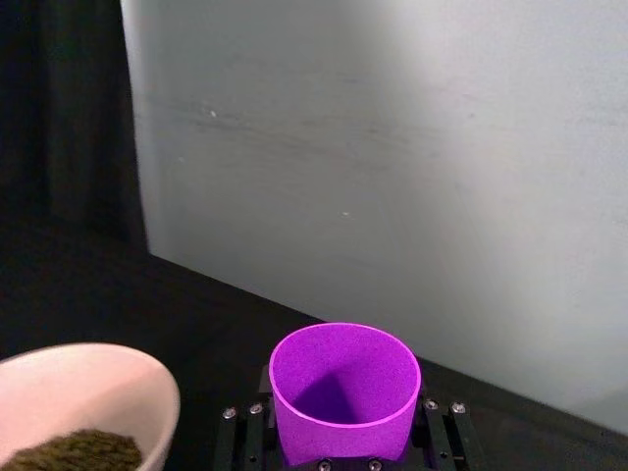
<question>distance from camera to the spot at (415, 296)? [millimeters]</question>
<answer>Around 733 mm.</answer>
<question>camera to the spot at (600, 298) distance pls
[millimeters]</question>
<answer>About 599 mm.</answer>
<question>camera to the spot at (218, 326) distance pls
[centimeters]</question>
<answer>Roughly 43.2 cm from the viewpoint.</answer>
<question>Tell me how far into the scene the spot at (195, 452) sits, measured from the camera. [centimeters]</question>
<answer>Somewhere near 29.0 cm.</answer>
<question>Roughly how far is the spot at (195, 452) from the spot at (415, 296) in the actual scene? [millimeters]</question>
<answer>Estimated: 528 mm.</answer>
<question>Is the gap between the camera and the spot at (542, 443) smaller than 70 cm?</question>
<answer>yep</answer>
